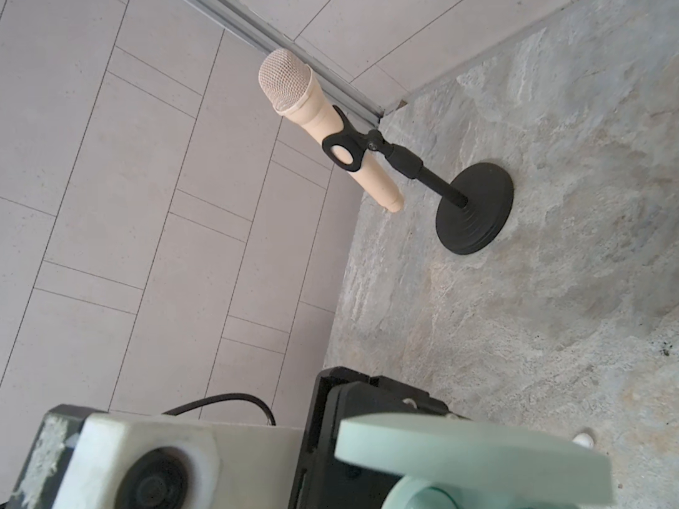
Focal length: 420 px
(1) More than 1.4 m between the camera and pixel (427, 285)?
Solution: nope
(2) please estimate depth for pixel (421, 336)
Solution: Looks like 0.559 m.
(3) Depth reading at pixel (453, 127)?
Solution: Maybe 0.644 m.
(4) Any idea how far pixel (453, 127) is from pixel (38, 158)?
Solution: About 0.590 m.
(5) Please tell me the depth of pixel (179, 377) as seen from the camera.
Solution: Somewhere near 0.695 m.
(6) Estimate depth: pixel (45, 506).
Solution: 0.114 m.
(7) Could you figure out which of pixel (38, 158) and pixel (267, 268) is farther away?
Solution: That would be pixel (267, 268).
